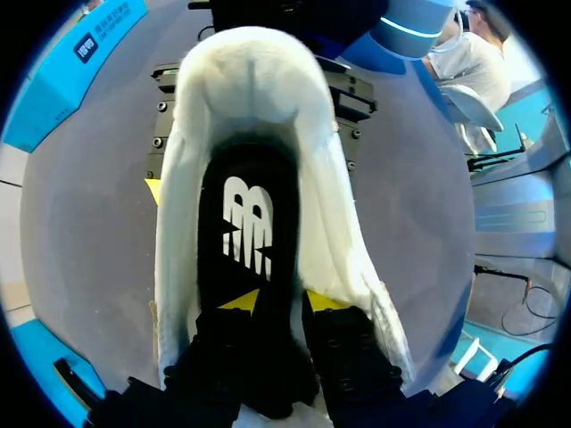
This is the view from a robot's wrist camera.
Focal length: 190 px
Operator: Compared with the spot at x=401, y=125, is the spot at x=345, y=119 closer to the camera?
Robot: yes
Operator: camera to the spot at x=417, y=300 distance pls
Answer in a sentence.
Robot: Measured from the camera, the spot at x=417, y=300 is 6.5in away.
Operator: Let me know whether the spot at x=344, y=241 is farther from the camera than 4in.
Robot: no
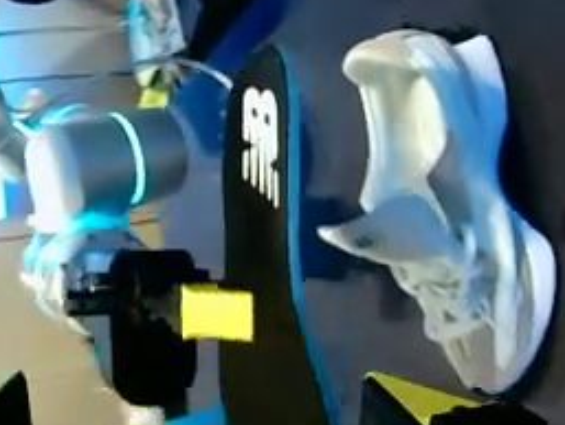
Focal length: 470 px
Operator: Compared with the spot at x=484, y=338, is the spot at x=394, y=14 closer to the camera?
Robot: no
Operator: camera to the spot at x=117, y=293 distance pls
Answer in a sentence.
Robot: Measured from the camera, the spot at x=117, y=293 is 10.7in away.
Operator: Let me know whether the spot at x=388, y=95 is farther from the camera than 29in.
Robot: no
